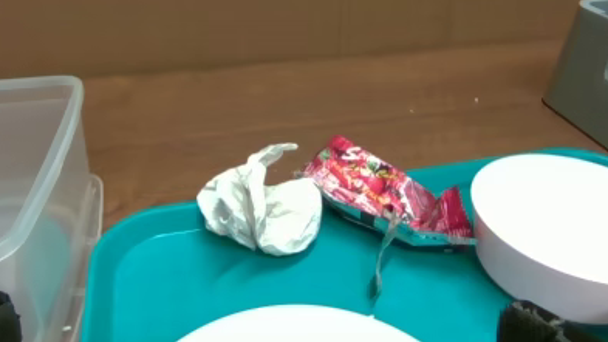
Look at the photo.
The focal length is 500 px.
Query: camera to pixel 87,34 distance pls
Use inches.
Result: Roughly 21.8 in.
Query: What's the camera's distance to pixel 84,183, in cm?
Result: Maybe 34.8 cm.
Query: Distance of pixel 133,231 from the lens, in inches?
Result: 13.6 in or so.
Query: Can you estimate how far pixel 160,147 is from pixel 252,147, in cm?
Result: I'd say 8.6 cm.
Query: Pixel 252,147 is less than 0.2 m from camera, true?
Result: no
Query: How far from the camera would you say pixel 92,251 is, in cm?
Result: I'd say 31.7 cm.
